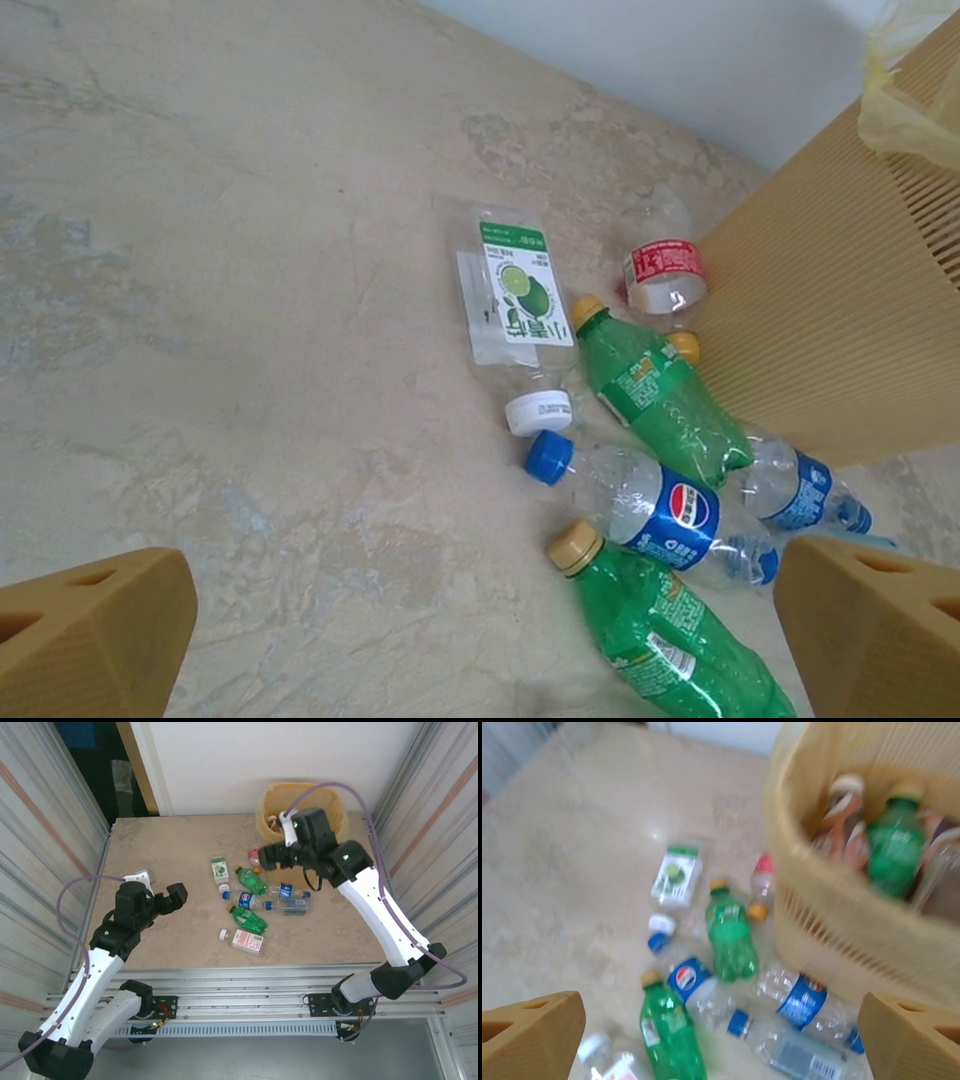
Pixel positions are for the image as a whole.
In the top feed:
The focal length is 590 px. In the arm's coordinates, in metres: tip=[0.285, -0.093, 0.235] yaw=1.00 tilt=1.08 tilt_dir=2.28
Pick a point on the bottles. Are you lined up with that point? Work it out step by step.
Bottles: at (660, 517)
Going straight down, the gripper lands at: (246, 655)
Offset right in the picture ≈ 0.207 m
Offset up in the picture ≈ 0.078 m
Picture right, in the arm's axes = (cos(yaw), sin(yaw)) = (cos(1.00), sin(1.00)) = (0.540, 0.841)
Picture up, in the arm's axes = (-sin(yaw), cos(yaw)) = (-0.841, 0.540)
Move = offset right × picture right + offset up × picture up = 0.207 × (0.540, 0.841) + 0.078 × (-0.841, 0.540) = (0.046, 0.216) m
New position = tip + move = (0.285, -0.093) + (0.046, 0.216) = (0.331, 0.123) m
Distance to move = √(0.046² + 0.216²) = 0.221 m
Lined up (within 0.02 m)? 0.221 ≥ 0.02, so no
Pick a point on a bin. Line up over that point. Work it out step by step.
Bin: at (842, 300)
Going straight down, the gripper lands at: (246, 655)
Offset right in the picture ≈ 0.291 m
Offset up in the picture ≈ 0.201 m
Picture right, in the arm's axes = (cos(yaw), sin(yaw)) = (cos(1.00), sin(1.00)) = (0.540, 0.841)
Picture up, in the arm's axes = (-sin(yaw), cos(yaw)) = (-0.841, 0.540)
Move = offset right × picture right + offset up × picture up = 0.291 × (0.540, 0.841) + 0.201 × (-0.841, 0.540) = (-0.012, 0.353) m
New position = tip + move = (0.285, -0.093) + (-0.012, 0.353) = (0.273, 0.260) m
Distance to move = √((-0.012)² + 0.353²) = 0.353 m
Lined up before the move (within 0.02 m)? 0.353 ≥ 0.02, so no
